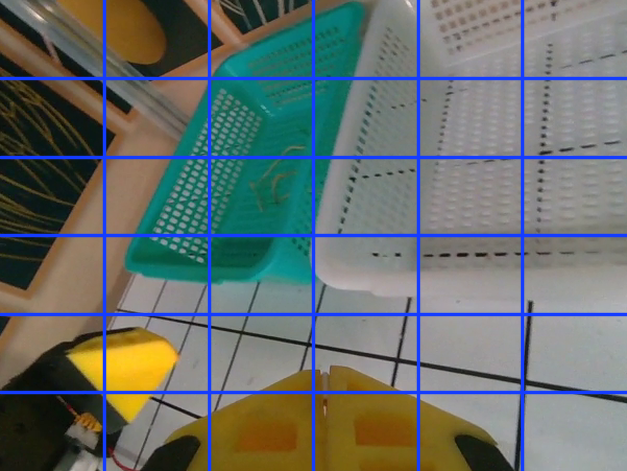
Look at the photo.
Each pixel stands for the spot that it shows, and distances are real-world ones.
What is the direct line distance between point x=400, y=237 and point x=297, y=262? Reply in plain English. Estimated: 9.9 cm.
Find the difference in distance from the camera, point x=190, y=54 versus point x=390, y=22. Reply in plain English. Roughly 24.4 cm farther from the camera.
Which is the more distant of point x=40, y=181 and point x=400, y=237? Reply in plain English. That's point x=40, y=181.
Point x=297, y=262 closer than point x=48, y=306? Yep.
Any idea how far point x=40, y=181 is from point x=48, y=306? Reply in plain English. Around 20.2 cm, point to point.
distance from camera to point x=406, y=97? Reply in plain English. That's 42.6 cm.
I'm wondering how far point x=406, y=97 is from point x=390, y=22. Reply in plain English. It comes to 8.1 cm.
